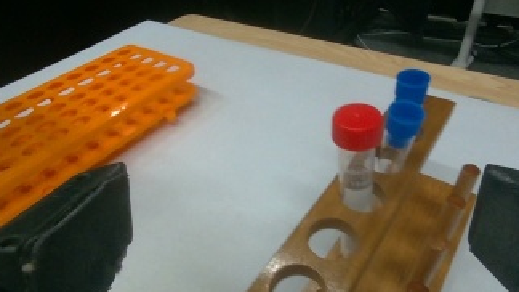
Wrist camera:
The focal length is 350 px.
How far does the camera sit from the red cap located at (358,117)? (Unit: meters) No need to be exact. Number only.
0.14
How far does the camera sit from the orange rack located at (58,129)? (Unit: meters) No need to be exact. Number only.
0.31
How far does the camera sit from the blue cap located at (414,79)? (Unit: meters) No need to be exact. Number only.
0.17
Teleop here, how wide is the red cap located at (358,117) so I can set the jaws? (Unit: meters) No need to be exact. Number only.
0.02
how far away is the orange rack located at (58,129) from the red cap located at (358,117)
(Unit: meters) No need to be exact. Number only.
0.28
